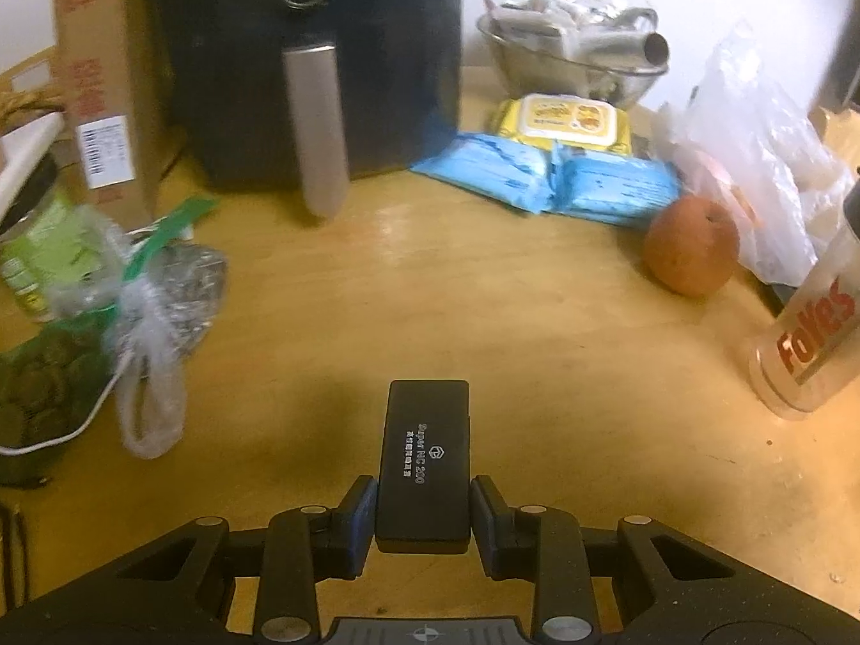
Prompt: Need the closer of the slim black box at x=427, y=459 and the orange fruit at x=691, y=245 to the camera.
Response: the slim black box

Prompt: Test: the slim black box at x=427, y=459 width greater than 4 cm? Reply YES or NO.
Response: NO

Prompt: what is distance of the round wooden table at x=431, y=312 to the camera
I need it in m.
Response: 0.32 m

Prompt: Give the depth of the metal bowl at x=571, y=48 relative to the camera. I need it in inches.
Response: 14 in

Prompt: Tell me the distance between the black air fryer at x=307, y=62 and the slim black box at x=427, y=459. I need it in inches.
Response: 10 in

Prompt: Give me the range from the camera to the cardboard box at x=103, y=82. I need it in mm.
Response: 232 mm

